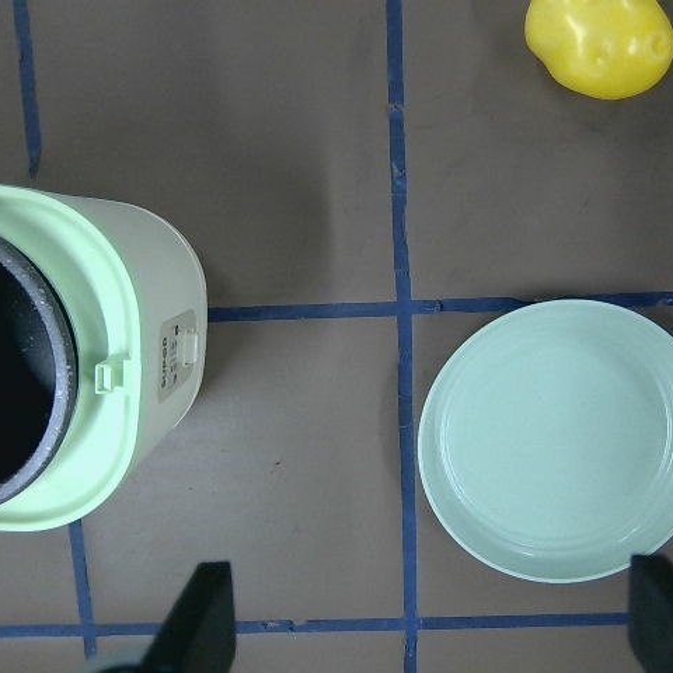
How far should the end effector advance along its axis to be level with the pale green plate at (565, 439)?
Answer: roughly 295 millimetres
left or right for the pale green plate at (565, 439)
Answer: right
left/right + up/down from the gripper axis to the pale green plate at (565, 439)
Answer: right by 119 millimetres / down by 42 millimetres
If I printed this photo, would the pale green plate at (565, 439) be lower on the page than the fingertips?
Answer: no
